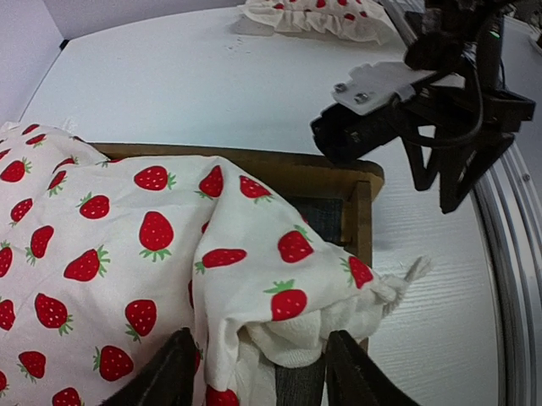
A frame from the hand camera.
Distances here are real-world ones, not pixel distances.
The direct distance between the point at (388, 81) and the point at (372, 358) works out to 22.6cm.
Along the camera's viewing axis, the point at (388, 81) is 14.7cm out.
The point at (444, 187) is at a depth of 17.5cm.
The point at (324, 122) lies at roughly 15.1cm from the camera.
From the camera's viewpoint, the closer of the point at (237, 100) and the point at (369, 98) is the point at (369, 98).
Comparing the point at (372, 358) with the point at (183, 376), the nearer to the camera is the point at (183, 376).
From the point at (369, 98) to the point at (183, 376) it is 15.4cm.
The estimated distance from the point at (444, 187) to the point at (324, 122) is 10.3cm.
